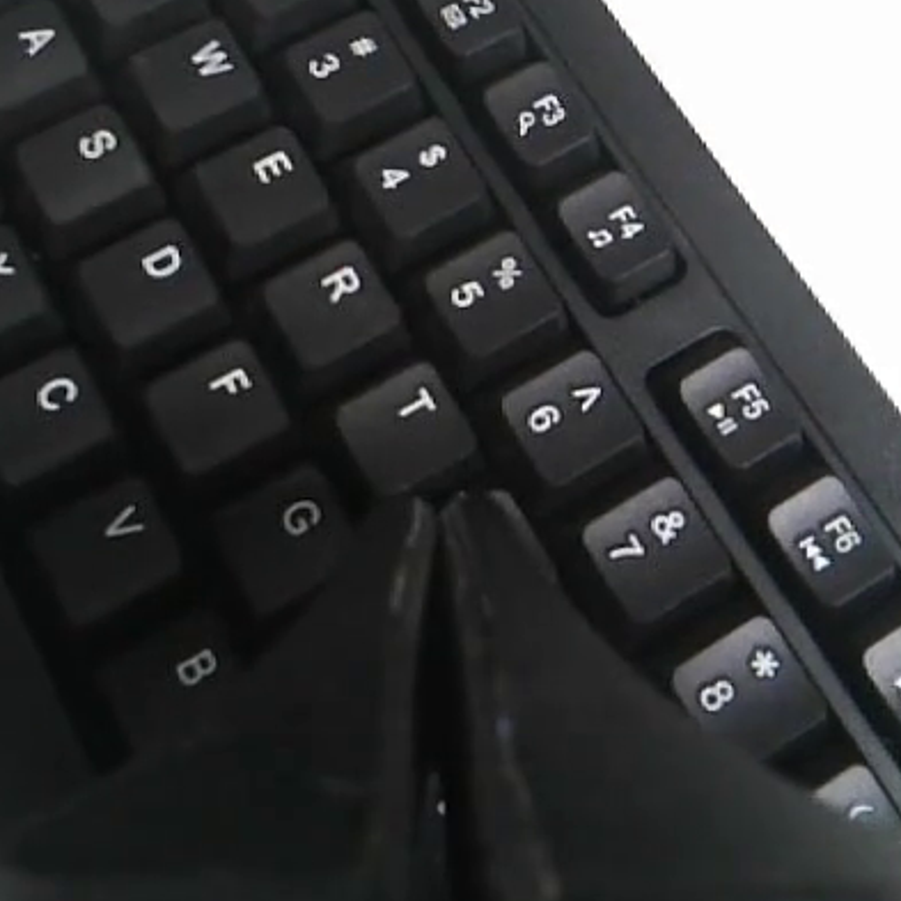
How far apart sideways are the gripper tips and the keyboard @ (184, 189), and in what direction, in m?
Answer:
left by 0.032m
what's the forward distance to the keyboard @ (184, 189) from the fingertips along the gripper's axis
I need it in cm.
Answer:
4.7cm
